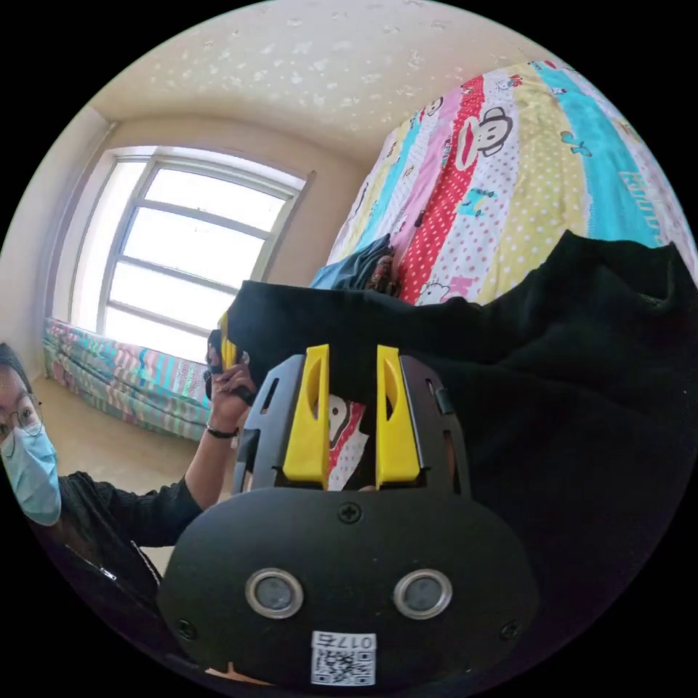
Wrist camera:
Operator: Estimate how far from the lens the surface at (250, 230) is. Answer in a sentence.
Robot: Its depth is about 1198 millimeters.
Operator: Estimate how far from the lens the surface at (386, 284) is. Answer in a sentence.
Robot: Its depth is about 370 millimeters.
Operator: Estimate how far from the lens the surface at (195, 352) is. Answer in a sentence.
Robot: Its depth is about 1295 millimeters.
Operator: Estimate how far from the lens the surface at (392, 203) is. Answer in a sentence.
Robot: Its depth is about 493 millimeters.
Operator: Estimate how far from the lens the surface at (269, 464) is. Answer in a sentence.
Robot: Its depth is about 61 millimeters.
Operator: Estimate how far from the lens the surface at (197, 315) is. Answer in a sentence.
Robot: Its depth is about 1255 millimeters.
